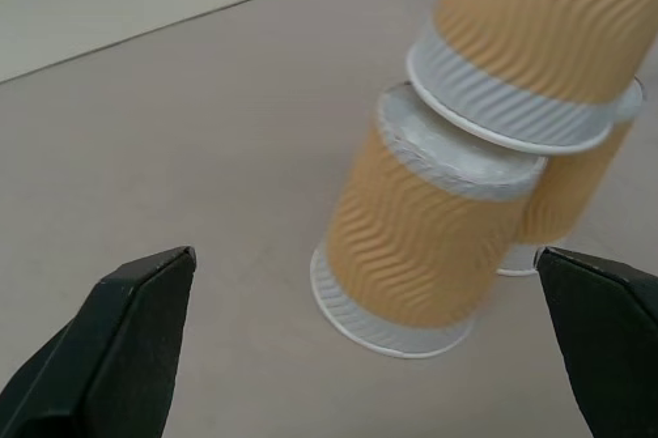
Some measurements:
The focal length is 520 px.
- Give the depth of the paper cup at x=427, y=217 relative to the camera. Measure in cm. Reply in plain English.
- The paper cup at x=427, y=217 sits 15.4 cm from the camera.
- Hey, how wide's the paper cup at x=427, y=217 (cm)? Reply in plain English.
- A grasp on the paper cup at x=427, y=217 requires a jaw opening of about 5.8 cm.
